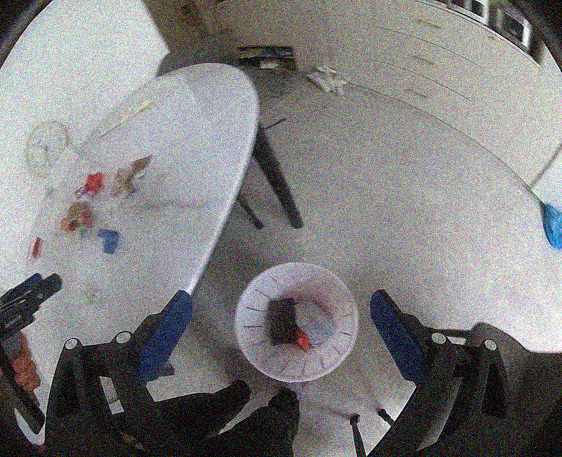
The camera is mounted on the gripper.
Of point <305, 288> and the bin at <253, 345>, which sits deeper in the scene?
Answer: point <305, 288>
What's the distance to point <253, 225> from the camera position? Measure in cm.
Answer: 113.7cm
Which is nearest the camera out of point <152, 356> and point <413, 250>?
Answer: point <152, 356>
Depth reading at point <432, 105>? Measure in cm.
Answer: 111.8cm
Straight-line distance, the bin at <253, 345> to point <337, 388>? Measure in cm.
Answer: 59.3cm
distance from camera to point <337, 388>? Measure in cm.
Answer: 73.0cm
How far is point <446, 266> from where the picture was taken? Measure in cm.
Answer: 83.2cm
